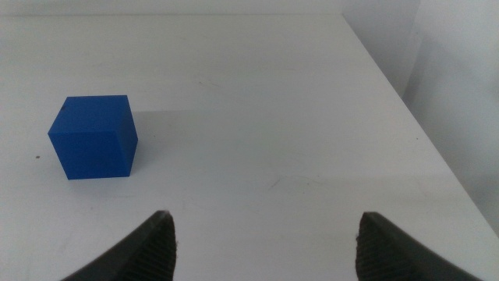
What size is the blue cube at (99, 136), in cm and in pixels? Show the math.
Real size: about 7.3 cm
Edge pixels: (50, 139), (136, 135)
Apparent size = sqrt((136 - 50)^2 + (139 - 135)^2) = 86 px
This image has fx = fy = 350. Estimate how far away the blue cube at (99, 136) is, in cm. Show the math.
Depth = focal length * real size / apparent size = 350 * 7.3 / 86 = 29.7 cm
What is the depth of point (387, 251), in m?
0.094
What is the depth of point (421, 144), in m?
0.345
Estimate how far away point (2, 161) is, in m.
0.314
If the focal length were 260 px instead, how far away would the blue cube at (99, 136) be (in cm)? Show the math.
Depth = focal length * real size / apparent size = 260 * 7.3 / 86 = 22.1 cm
